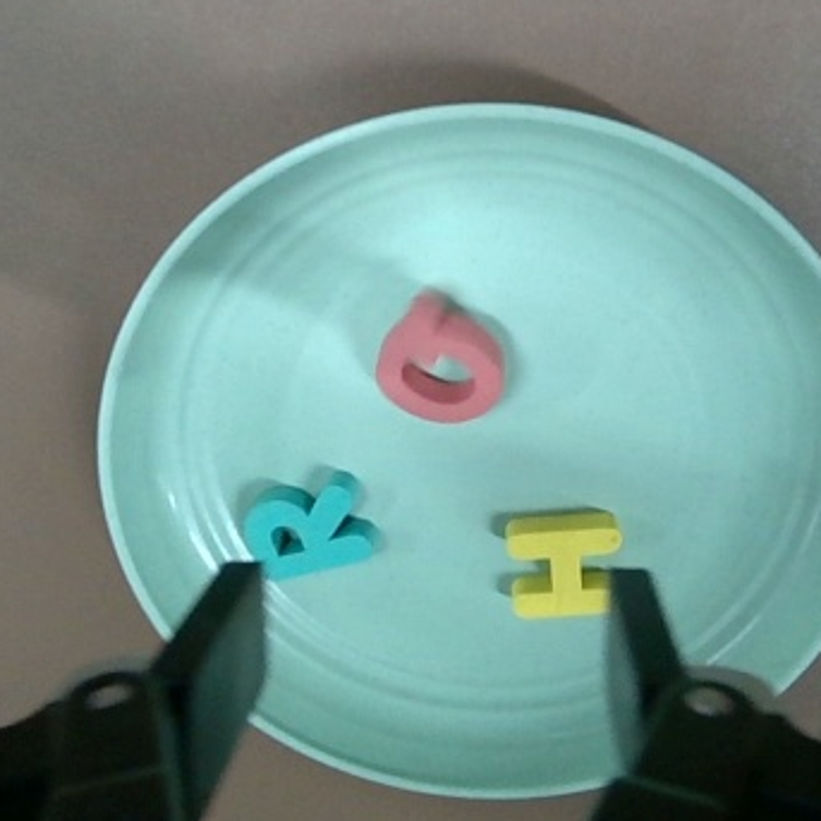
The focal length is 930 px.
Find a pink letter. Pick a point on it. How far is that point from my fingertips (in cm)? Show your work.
Where the fingertips would meet: pixel (435, 638), depth ≈ 16.4 cm
Pink letter: pixel (444, 360), depth ≈ 24.7 cm
Forward = object depth - fingertip depth = 24.7 - 16.4 = 8.3 cm
Right of the fingertips ≈ -0.3 cm
Down from the fingertips ≈ -4.3 cm
Distance = sqrt(forward^2 + right^2 + down^2) = sqrt(8.3^2 + (-0.3)^2 + (-4.3)^2) = 9.4 cm
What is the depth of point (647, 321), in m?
0.243
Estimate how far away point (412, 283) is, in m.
0.241
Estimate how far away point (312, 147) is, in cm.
20.5
